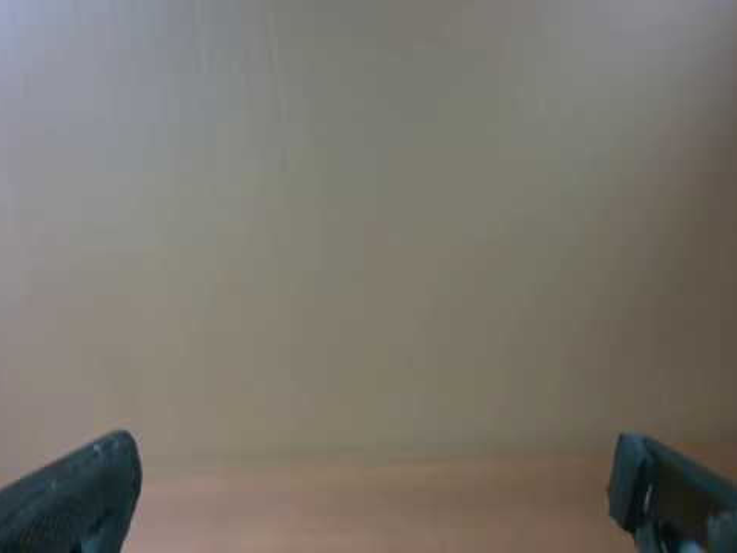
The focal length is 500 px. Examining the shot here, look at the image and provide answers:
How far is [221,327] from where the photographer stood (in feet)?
2.29

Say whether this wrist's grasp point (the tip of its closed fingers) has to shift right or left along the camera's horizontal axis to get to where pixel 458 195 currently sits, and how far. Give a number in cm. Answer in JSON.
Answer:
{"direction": "right", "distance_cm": 11.0}

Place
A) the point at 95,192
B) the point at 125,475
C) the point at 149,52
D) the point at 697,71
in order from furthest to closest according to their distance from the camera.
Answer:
the point at 95,192, the point at 149,52, the point at 697,71, the point at 125,475

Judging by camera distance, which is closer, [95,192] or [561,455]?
[561,455]

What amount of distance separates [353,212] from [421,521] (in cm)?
37.1

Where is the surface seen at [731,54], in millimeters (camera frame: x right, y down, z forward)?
(408, -249, 540)

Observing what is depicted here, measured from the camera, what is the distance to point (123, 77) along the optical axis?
65.1cm

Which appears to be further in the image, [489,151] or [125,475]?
[489,151]

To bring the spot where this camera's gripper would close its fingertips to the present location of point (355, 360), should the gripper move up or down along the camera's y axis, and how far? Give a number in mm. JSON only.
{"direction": "down", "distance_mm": 78}

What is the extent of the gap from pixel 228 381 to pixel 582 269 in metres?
0.50

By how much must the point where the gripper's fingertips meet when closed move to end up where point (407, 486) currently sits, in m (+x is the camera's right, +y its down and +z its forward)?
(0.046, 0.221, 0.510)

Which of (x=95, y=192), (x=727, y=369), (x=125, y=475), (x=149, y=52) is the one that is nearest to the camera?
(x=125, y=475)

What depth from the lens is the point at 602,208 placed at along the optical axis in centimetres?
59.3

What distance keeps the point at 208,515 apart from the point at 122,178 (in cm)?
44.9

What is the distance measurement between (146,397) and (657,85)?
789mm

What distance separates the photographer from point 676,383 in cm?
60.7

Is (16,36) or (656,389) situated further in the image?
(16,36)

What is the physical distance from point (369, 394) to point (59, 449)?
19.59 inches

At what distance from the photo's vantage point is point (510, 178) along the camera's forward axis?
60.8 centimetres

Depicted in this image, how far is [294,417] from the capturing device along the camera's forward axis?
2.308 ft

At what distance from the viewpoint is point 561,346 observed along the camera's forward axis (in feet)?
2.05

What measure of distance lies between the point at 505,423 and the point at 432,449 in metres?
0.11

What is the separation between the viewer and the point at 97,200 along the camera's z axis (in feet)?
2.25

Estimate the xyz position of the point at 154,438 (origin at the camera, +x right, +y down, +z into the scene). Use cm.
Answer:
(-31.8, 24.1, 74.7)

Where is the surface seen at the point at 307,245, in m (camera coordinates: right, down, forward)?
(-0.079, -0.041, 0.659)

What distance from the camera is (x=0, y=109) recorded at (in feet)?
2.24

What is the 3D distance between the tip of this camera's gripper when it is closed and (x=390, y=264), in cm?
55.5
